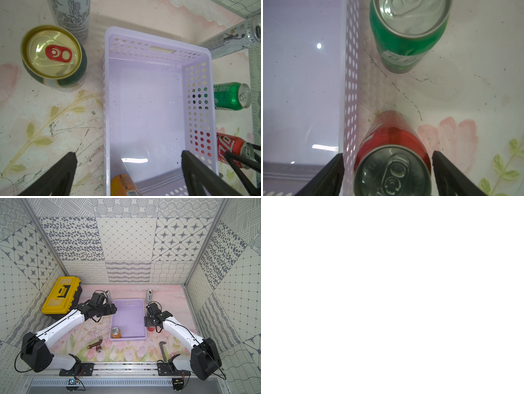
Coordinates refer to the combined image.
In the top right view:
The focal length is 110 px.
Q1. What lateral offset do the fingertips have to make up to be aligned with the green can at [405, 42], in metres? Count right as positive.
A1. 0.012

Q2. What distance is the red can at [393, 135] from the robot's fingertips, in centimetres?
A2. 2.3

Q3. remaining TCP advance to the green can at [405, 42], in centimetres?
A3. 2.5

